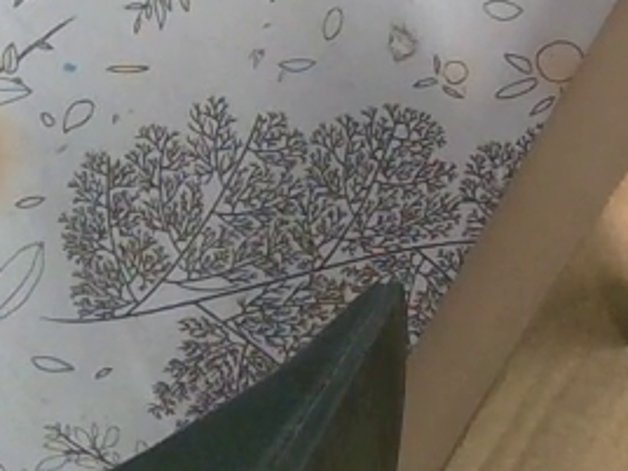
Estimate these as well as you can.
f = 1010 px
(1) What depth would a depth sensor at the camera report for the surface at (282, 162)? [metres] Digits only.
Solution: 0.236
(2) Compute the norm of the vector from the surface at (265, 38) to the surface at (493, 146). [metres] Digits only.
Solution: 0.057
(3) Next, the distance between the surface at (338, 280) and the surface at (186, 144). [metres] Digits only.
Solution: 0.046
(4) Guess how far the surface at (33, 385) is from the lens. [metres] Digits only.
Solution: 0.249
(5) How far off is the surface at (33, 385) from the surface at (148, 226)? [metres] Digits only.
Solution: 0.045
